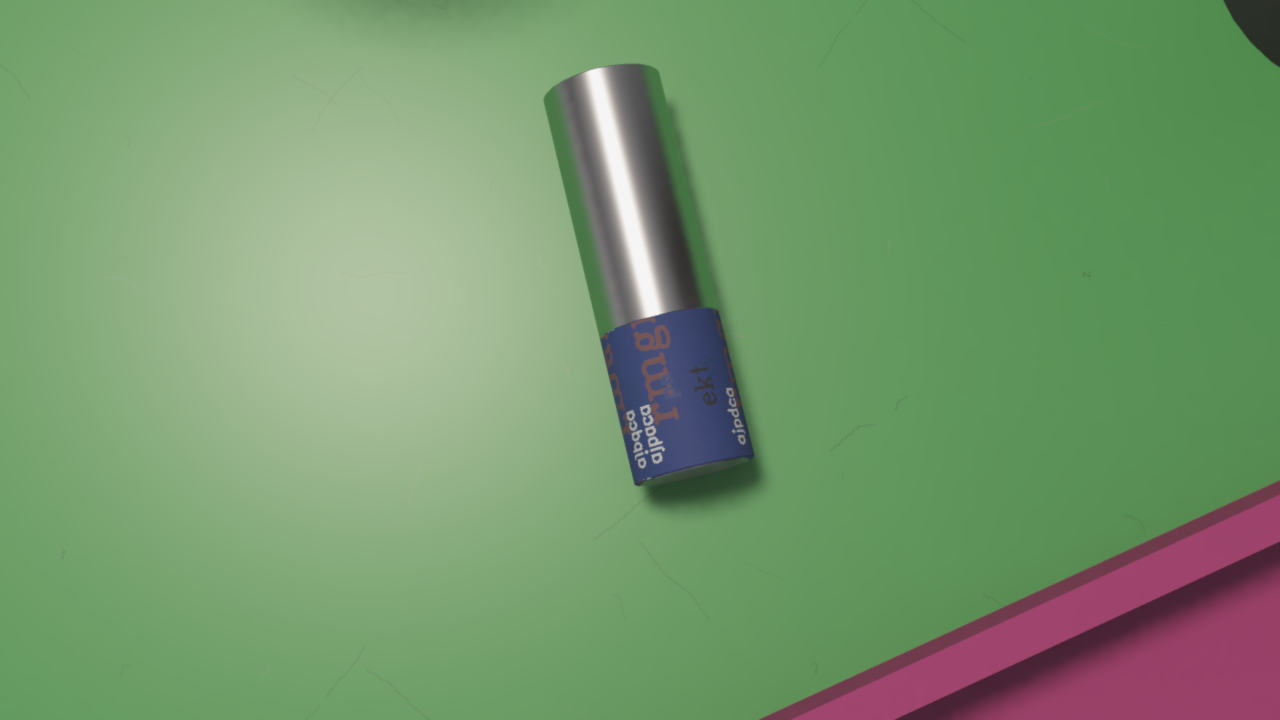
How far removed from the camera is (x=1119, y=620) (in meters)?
0.275

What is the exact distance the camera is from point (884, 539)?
0.921ft

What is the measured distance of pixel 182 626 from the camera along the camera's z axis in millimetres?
278

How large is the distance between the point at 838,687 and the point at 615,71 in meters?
0.110

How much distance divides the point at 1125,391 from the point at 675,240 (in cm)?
8.6

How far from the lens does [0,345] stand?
28.6 cm

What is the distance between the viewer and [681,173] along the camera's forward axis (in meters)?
0.276

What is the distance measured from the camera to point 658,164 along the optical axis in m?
0.271

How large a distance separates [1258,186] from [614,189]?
11.8cm

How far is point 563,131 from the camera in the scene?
0.902 ft

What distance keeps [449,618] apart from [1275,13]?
179mm

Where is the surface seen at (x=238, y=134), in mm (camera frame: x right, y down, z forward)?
(-73, -41, 292)

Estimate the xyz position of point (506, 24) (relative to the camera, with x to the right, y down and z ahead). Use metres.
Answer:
(-0.025, -0.062, 0.295)

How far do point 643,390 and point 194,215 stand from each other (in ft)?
0.295

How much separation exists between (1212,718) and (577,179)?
0.464 ft

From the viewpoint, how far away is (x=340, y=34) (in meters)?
0.295

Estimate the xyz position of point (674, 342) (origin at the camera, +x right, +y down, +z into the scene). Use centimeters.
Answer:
(0.6, -0.3, 26.5)

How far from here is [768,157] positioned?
0.956 feet
